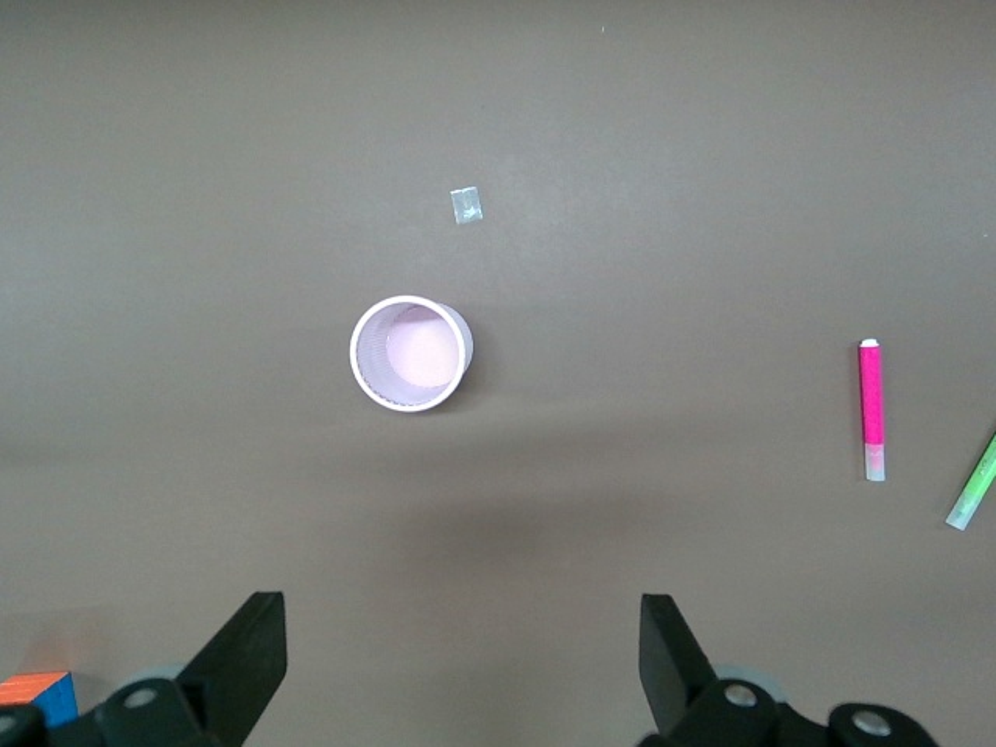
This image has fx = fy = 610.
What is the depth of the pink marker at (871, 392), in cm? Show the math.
True span ≈ 13.4 cm
Edge pixels: (869, 339), (876, 479)
Span in the image = √((876 - 869)² + (479 - 339)²) = 140 px
Distance from the camera = focal length × true span / span in the image = 610 × 13.4 / 140 = 58.4 cm
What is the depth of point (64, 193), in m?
0.545
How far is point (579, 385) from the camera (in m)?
0.557
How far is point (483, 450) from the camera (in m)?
0.571
